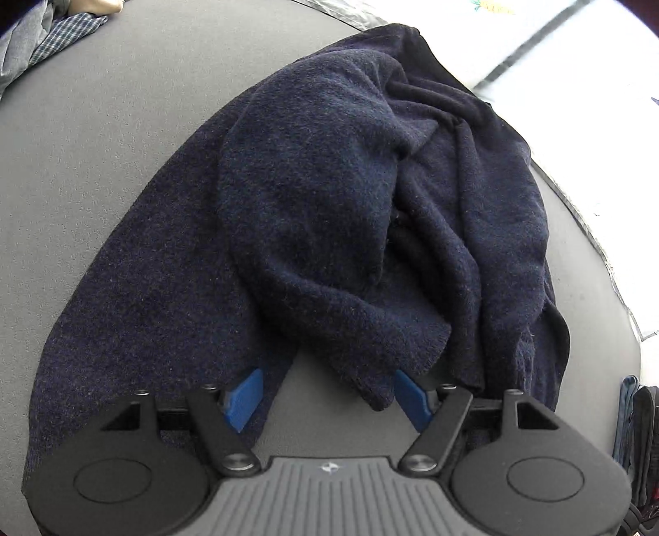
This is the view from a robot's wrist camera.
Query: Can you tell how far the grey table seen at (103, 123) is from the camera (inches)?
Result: 6.8 in
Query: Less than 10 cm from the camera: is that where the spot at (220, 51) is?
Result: Nope
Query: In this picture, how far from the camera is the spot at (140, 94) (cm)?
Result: 19.0 cm
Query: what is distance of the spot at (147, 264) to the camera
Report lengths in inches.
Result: 6.0 in
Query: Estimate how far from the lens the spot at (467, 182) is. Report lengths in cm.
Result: 25.9 cm
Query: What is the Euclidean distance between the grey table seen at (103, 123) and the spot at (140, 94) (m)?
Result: 0.045 m
